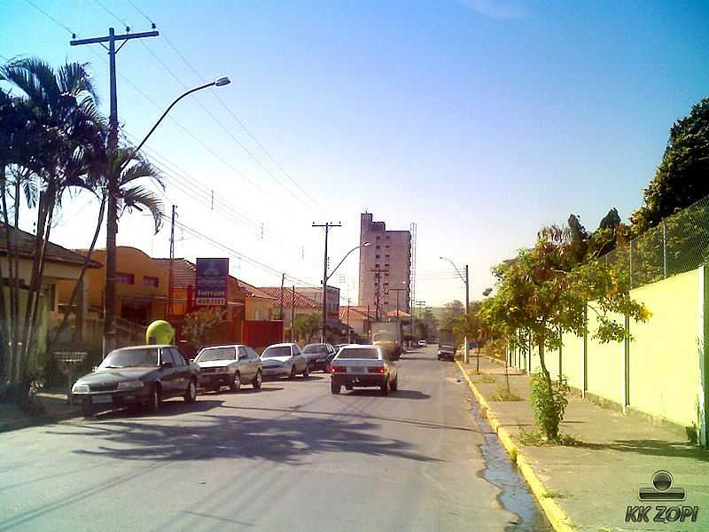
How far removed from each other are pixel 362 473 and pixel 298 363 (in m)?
23.4

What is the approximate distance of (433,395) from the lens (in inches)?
997

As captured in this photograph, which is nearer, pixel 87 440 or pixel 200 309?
pixel 87 440

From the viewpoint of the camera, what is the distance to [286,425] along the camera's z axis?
600 inches

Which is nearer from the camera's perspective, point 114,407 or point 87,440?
point 87,440

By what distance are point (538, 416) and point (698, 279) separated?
344 centimetres

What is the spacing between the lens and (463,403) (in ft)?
75.0

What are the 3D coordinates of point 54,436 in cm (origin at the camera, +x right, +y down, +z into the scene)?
(-551, 314, 1351)

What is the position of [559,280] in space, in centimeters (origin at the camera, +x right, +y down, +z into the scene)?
(349, 25, 1252)

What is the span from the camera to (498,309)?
42.1ft

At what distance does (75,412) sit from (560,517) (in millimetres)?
13074

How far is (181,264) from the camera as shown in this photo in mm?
56750

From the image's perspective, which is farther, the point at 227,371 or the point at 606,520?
the point at 227,371

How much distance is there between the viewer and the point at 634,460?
420 inches

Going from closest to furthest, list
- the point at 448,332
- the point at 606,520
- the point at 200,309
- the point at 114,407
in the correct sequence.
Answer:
the point at 606,520
the point at 114,407
the point at 200,309
the point at 448,332

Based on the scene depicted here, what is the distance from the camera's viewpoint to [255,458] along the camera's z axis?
11.0m

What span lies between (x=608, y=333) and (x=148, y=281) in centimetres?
3894

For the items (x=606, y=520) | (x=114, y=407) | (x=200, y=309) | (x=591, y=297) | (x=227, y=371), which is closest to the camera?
(x=606, y=520)

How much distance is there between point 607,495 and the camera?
8.39m

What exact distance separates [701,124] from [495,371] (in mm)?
19881

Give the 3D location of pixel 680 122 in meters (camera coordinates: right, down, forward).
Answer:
(11.95, -5.25, 26.97)

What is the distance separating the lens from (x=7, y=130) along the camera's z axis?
16.5 m

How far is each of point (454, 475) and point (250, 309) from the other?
47741 mm
